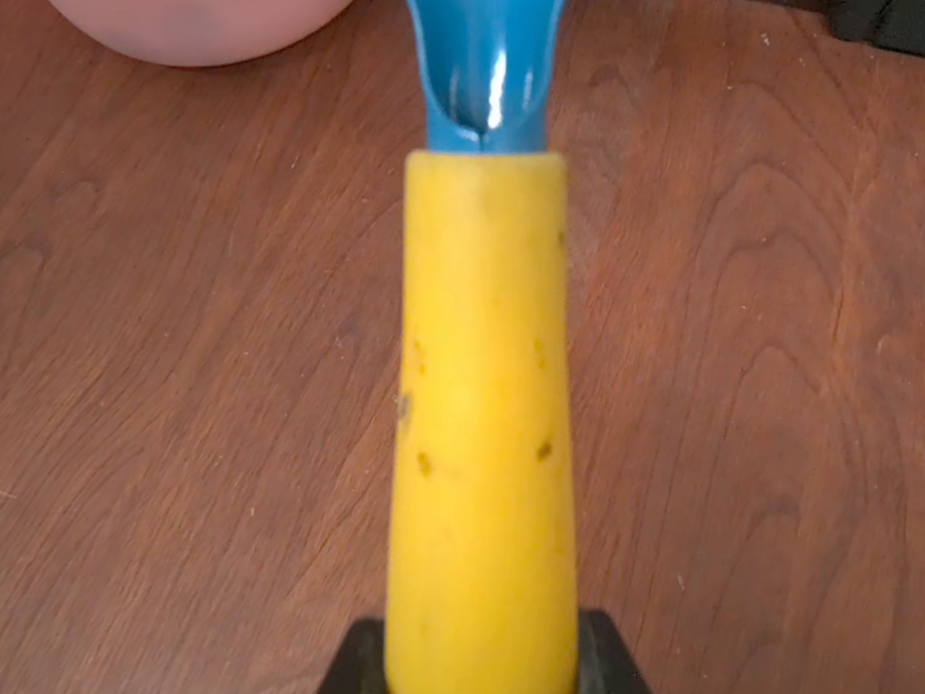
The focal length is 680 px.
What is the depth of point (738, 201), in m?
0.26
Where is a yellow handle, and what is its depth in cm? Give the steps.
Location: (480, 615)
Endpoints: (392, 519), (573, 519)
Size in pixels = 573 - 392 = 181 px
True size ≈ 1.8 cm
Depth = focal length × true size / size in pixels = 680 × 1.8 / 181 = 6.8 cm
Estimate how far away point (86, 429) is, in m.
0.24
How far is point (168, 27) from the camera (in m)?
0.28
